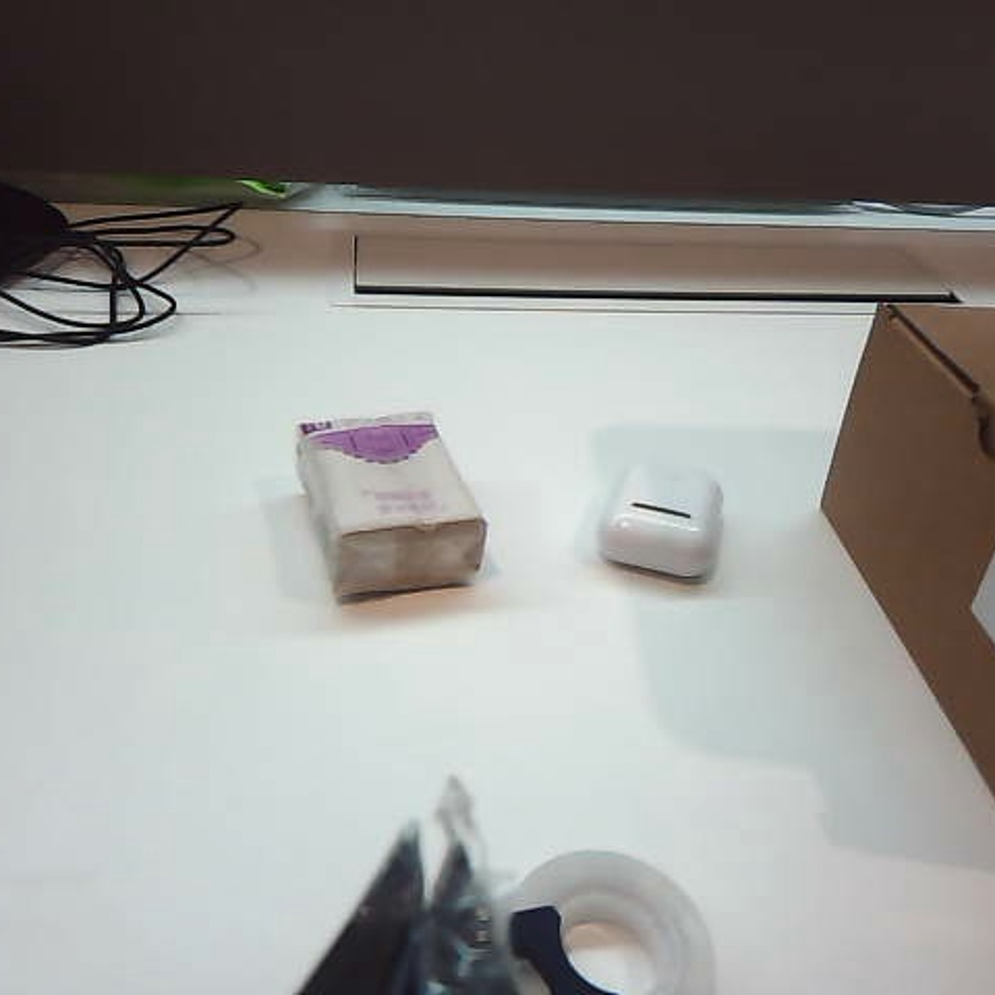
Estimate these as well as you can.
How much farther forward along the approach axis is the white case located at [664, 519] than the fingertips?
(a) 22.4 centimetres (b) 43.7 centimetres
a
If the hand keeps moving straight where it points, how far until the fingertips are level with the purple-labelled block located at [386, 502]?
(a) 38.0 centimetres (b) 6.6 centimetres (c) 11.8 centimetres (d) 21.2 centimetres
d
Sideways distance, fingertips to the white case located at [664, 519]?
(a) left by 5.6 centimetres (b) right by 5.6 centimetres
b
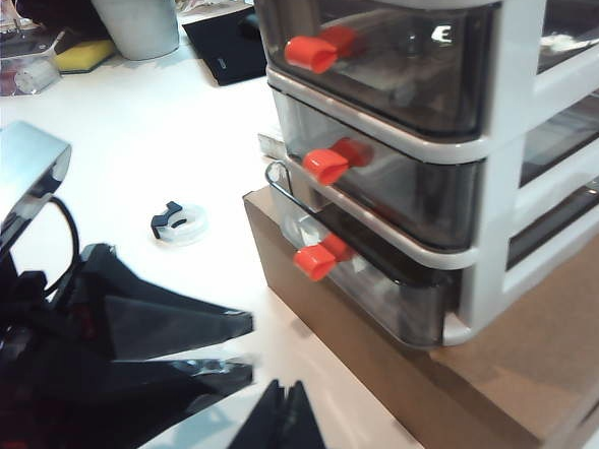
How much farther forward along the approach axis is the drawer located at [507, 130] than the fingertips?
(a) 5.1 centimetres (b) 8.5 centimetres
b
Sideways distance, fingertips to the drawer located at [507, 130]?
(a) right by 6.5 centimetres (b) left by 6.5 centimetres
a
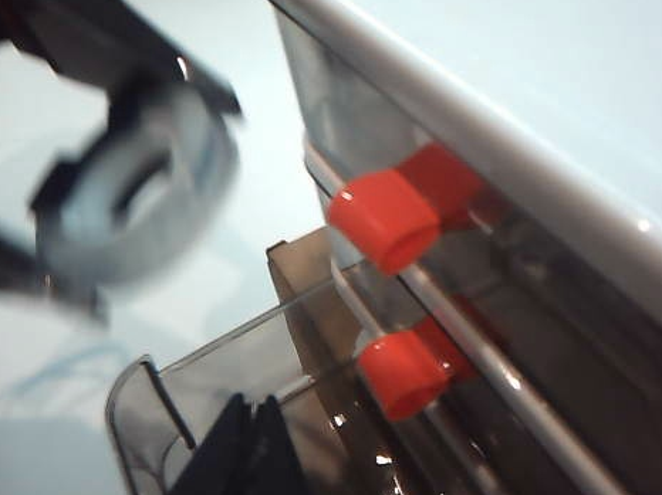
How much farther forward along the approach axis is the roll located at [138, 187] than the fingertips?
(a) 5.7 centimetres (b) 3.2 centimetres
a
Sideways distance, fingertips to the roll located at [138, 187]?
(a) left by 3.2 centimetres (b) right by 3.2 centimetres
a
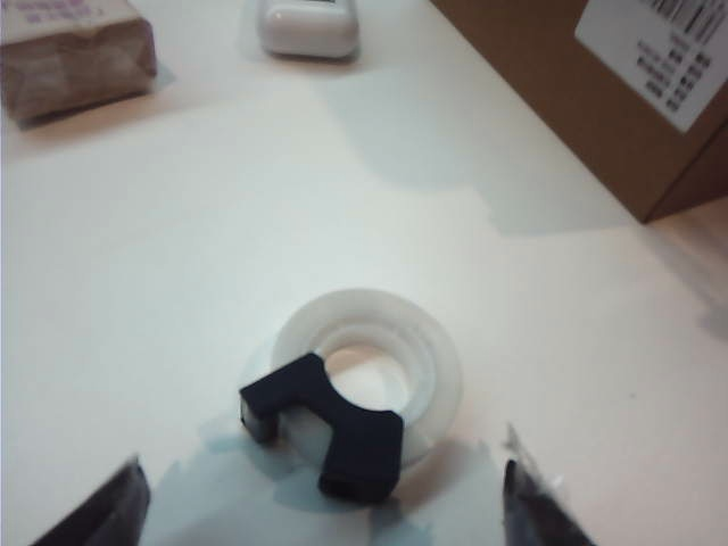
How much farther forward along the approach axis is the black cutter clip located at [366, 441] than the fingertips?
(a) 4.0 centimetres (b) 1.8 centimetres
b
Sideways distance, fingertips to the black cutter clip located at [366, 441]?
right by 0.8 centimetres
